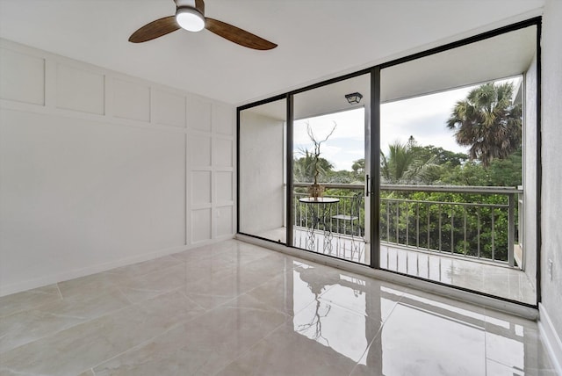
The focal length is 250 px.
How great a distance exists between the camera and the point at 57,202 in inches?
106

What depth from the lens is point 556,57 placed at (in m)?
1.62

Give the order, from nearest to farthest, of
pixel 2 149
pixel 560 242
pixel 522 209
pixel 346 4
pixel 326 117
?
pixel 560 242
pixel 346 4
pixel 2 149
pixel 522 209
pixel 326 117

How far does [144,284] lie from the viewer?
2.68 meters

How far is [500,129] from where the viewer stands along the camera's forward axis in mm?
2908

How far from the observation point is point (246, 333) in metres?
1.84

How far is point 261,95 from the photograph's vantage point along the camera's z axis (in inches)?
158

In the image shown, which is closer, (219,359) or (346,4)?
(219,359)

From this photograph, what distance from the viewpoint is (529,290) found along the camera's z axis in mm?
2529

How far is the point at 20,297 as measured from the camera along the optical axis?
2375 millimetres

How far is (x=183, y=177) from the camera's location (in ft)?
12.6

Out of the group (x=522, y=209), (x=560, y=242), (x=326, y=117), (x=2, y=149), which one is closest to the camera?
(x=560, y=242)

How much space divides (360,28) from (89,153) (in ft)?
10.3

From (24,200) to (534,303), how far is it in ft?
15.7

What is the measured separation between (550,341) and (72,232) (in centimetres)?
427

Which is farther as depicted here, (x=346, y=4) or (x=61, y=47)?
(x=61, y=47)

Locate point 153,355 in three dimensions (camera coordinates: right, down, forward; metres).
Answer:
(-0.82, 1.07, 1.62)

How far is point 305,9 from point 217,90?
7.04 feet

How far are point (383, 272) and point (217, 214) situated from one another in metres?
2.74

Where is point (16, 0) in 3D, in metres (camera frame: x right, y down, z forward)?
(-1.96, -1.39, 1.88)

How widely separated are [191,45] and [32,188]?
7.07ft

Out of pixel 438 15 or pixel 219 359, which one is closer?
pixel 219 359

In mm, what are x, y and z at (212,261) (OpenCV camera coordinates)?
(-916, 987, 3408)
